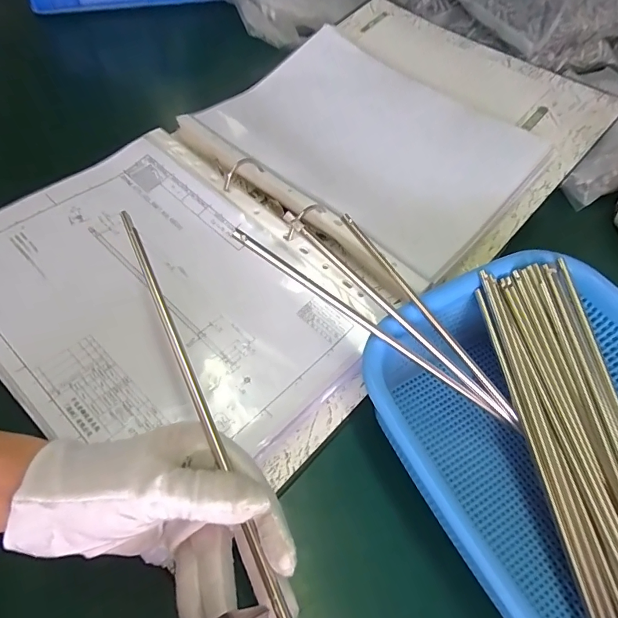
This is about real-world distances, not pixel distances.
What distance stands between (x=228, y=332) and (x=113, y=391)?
89mm

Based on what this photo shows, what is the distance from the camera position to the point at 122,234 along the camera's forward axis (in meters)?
0.377

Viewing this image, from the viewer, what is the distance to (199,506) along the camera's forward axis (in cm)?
19.2

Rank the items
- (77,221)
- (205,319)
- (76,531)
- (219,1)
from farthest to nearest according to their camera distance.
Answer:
(219,1) → (77,221) → (205,319) → (76,531)

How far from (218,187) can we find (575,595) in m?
0.404

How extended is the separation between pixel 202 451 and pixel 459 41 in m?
0.568

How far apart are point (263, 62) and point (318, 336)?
1.518 feet

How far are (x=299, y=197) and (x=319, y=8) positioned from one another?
1.107 feet

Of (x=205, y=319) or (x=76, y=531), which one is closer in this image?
(x=76, y=531)

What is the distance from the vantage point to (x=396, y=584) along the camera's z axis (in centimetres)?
27.0

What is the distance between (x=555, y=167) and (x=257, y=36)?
1.336ft

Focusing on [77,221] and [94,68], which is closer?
[77,221]

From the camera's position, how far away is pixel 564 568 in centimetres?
27.2

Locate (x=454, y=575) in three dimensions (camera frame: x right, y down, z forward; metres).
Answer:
(0.092, 0.169, 0.271)

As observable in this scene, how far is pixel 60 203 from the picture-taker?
378mm

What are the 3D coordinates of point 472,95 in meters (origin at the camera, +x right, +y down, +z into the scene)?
(0.181, -0.236, 0.494)

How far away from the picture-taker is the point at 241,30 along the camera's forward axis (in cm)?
61.6

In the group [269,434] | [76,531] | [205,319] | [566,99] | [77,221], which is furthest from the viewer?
[566,99]

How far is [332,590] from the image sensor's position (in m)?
0.266

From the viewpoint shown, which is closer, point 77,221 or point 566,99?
point 77,221

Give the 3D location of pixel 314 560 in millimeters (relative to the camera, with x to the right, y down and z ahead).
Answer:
(3, 161, 273)

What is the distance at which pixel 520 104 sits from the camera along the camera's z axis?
1.588ft

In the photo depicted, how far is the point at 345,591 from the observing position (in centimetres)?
26.6
